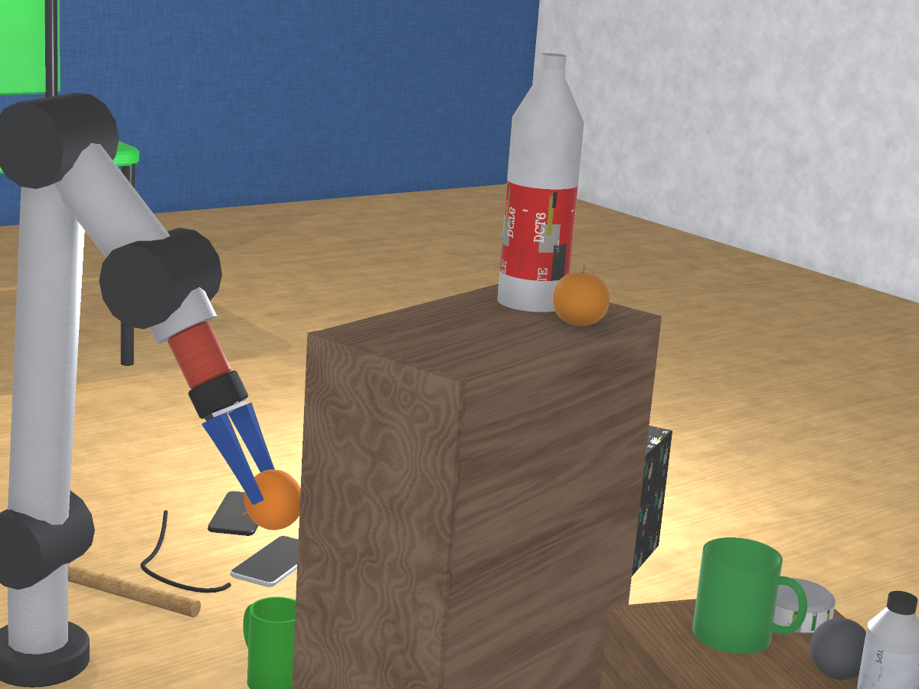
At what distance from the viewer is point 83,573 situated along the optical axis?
224.7 cm

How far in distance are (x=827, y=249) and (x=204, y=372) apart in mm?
3006

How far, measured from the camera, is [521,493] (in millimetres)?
1748

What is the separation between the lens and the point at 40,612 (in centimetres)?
197.4

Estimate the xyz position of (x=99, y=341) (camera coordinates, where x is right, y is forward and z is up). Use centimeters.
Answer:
(-79.6, 337.6, 0.6)

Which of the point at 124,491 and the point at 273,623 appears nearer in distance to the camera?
the point at 273,623

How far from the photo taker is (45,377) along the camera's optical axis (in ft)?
6.142

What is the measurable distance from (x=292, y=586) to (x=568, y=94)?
0.900 metres

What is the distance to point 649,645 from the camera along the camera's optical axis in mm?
1723

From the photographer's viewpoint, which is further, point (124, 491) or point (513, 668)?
point (124, 491)

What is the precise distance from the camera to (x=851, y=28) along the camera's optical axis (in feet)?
14.071

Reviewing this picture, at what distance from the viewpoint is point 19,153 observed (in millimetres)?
1774

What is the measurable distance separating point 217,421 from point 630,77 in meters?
3.475

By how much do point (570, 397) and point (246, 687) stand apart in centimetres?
61.3

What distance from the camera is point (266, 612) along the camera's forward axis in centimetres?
203.4

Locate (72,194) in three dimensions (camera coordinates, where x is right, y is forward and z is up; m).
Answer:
(-0.453, 1.787, 0.175)

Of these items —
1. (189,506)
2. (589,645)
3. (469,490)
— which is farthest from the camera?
(189,506)
